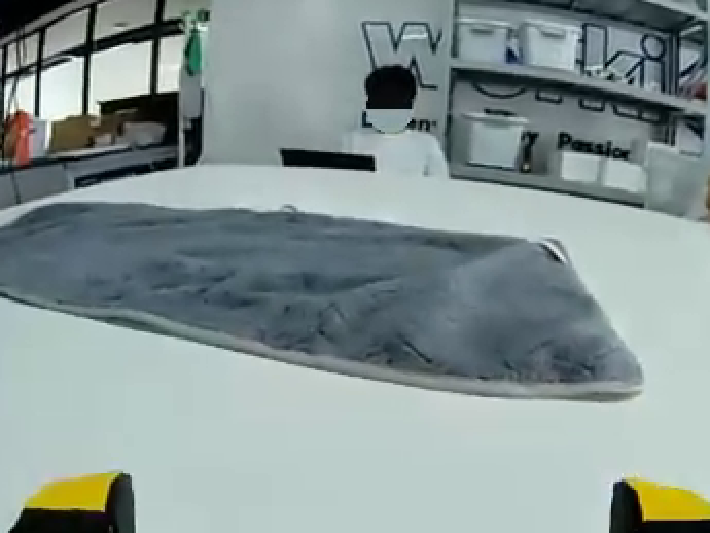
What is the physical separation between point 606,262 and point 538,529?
1.357ft

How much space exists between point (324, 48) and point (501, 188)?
2069 millimetres

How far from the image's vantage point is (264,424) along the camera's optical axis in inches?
7.23

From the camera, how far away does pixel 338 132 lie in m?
2.709

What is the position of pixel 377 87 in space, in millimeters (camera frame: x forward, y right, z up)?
(2196, 115, 966)

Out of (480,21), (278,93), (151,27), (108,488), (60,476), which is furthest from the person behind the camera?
(151,27)

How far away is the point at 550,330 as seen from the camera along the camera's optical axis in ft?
0.835

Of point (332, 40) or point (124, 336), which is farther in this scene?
point (332, 40)

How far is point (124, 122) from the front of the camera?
2.748 m

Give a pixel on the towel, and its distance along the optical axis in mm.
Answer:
(289, 289), 298 mm

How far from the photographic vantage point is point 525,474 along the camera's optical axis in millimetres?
153

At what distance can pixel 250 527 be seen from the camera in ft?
0.416

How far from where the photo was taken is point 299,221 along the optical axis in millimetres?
503

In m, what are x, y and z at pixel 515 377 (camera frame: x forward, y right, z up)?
(0.213, 0.084, -0.059)

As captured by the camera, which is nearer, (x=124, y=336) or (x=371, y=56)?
(x=124, y=336)

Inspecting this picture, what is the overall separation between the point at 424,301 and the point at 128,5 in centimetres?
467.4

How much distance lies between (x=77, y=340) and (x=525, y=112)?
264.7 centimetres

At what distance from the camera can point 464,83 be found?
7.920 ft
